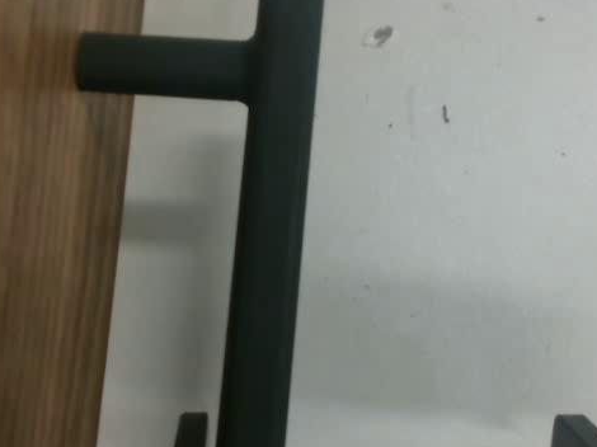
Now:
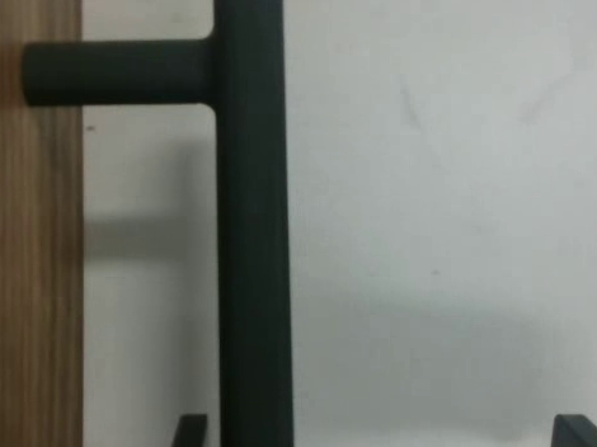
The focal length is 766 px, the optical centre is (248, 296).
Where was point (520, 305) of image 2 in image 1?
out of view
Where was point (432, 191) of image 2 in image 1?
out of view
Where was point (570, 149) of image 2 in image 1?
out of view
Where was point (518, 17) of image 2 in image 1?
out of view
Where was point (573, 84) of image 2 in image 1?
out of view
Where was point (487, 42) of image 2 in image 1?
out of view
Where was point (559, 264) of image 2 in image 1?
out of view
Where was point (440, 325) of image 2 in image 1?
out of view
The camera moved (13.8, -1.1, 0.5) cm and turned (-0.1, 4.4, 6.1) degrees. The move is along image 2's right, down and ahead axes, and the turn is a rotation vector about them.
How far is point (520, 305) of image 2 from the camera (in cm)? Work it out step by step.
In image 1: out of view, so can't triangulate
Depth ≈ 23.0 cm
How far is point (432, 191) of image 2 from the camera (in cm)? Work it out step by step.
In image 1: out of view, so can't triangulate
Depth ≈ 23.4 cm
